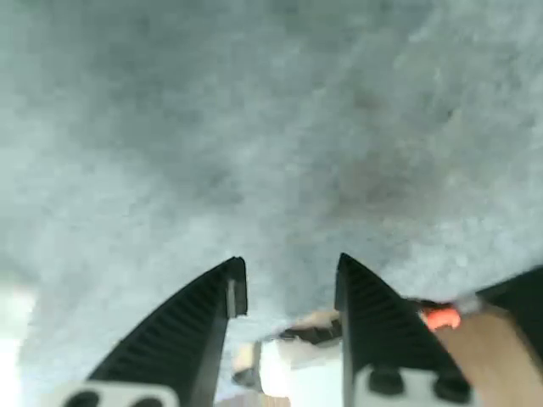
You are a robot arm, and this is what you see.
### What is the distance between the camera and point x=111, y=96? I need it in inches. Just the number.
4

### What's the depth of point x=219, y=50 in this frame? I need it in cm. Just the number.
9

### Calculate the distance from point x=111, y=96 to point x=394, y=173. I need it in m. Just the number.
0.09

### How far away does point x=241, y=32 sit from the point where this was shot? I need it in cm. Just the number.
8

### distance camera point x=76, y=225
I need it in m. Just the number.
0.12

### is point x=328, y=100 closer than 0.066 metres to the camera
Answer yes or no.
No

